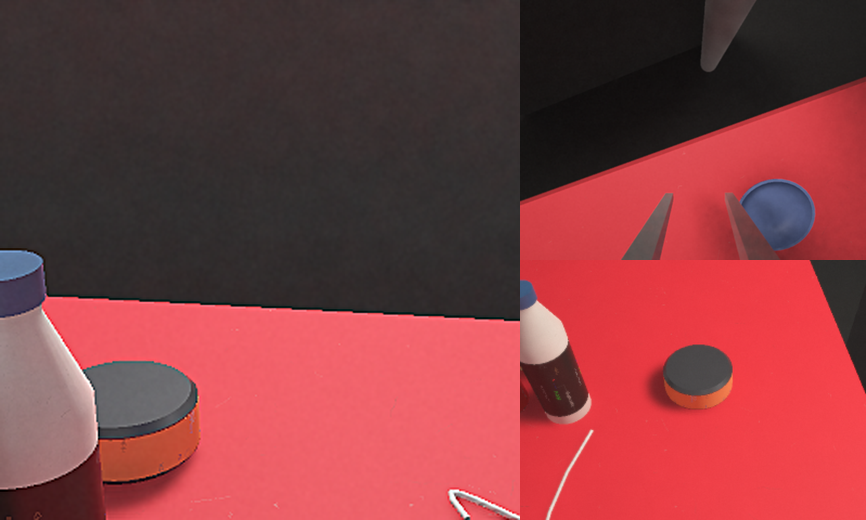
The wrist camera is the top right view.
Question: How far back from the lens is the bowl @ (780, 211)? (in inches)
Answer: Its depth is about 9.4 inches.

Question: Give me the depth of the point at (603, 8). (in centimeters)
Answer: I'd estimate 44.5 centimeters.

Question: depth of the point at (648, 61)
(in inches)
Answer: About 40.2 inches.

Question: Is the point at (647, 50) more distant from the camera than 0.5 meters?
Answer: yep

